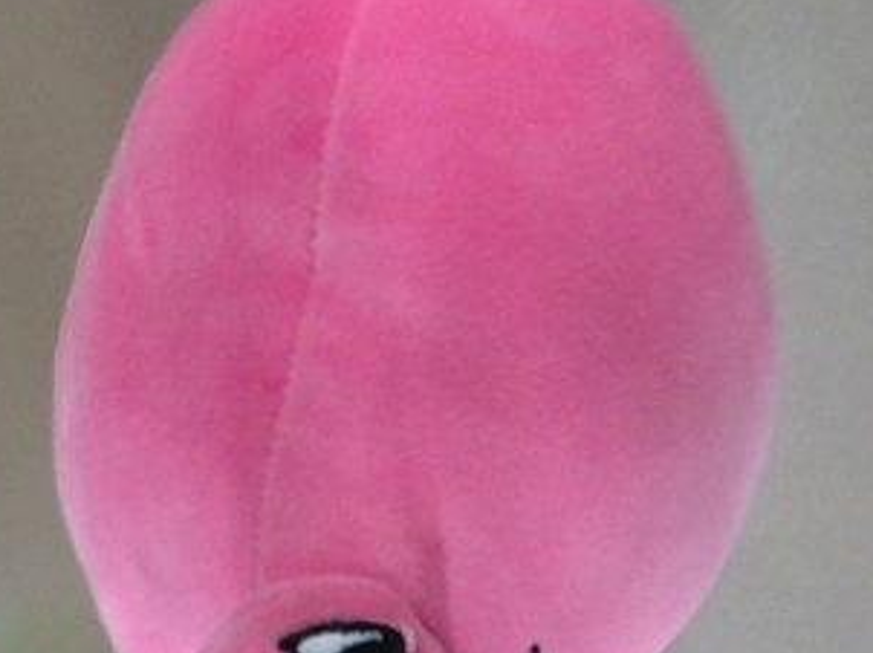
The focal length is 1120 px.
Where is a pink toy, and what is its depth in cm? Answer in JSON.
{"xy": [417, 362], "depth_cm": 17.0}
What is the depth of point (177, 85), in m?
0.19
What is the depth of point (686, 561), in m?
0.20
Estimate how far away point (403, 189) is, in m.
0.17
